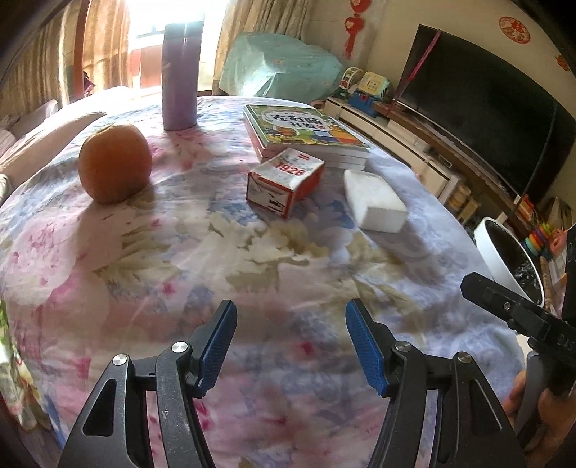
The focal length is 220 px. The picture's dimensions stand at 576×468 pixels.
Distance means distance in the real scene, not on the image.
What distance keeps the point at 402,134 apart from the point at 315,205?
1434mm

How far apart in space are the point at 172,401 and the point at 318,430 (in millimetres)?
112

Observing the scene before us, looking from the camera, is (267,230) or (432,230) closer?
(267,230)

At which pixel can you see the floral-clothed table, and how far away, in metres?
(223, 252), 0.194 metres

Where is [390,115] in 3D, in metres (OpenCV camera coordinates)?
(0.690, -0.921, 1.245)

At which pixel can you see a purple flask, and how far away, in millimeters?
(179, 77), 266 millimeters

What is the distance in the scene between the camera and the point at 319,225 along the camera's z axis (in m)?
0.24

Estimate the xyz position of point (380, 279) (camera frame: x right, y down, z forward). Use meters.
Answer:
(0.086, 0.030, 0.202)

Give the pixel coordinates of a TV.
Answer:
(486,104)

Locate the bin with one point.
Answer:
(504, 252)

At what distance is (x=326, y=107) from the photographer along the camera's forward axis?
5.503 ft

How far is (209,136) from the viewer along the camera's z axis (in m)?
0.33

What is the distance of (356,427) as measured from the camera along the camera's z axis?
0.374 ft

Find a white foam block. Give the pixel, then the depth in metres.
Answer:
[374,205], 0.223 metres

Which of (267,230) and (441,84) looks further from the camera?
(441,84)

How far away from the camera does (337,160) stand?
1.042 feet

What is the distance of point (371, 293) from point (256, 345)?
10.9 centimetres

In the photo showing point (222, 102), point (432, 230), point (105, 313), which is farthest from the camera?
point (222, 102)

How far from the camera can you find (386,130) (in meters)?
1.31

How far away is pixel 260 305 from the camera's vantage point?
0.554ft

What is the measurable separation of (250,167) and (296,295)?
19.1 cm

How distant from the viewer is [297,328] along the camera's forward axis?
0.531 feet
